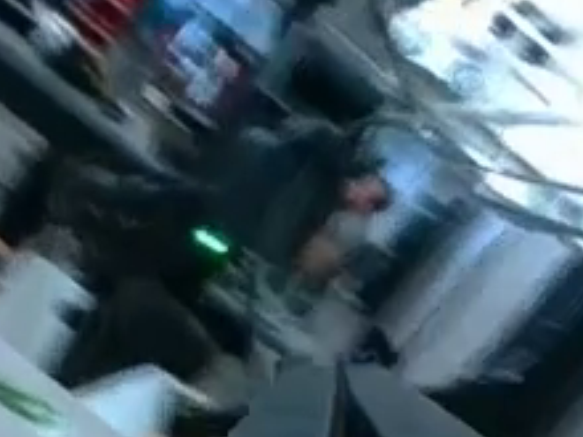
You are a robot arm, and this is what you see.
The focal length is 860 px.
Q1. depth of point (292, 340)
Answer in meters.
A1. 1.181 m

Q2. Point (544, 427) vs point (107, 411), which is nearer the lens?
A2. point (107, 411)

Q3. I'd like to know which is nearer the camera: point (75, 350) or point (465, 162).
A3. point (75, 350)

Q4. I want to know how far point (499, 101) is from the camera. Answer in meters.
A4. 4.473 m

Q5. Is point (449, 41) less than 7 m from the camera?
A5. yes

